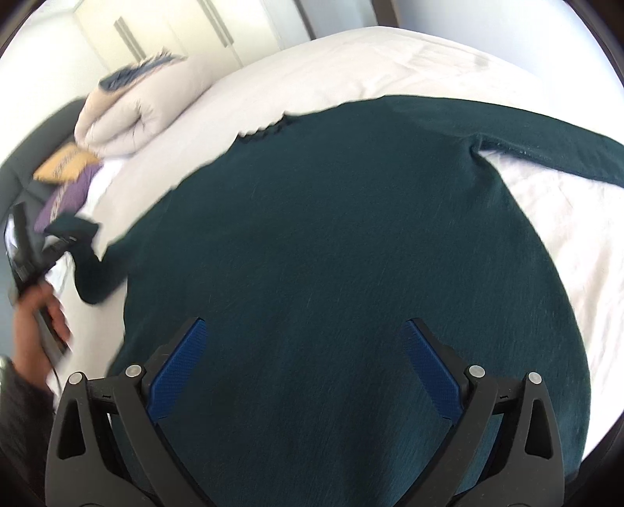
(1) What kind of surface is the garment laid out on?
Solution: A bed with a pale sheet
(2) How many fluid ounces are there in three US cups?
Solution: Three US cups equal 24 US fluid ounces.
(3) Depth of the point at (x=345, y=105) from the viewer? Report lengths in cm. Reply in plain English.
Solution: Close to 37.8 centimetres.
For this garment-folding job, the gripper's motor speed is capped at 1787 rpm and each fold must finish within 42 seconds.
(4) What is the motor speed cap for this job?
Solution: 1787 rpm
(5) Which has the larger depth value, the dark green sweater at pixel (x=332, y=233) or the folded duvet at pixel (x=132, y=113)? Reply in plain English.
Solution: The folded duvet, I'd say.
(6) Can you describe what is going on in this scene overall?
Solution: A dark green long-sleeved top is spread out on a bed with a pale sheet, while a hand-held gripper with blue pads points at it. On the left, a hand holds another dark device near one of the sleeves. Cushions, rolled bedding and pale cabinets are visible in the background.
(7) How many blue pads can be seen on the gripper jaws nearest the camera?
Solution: There are two blue pads.
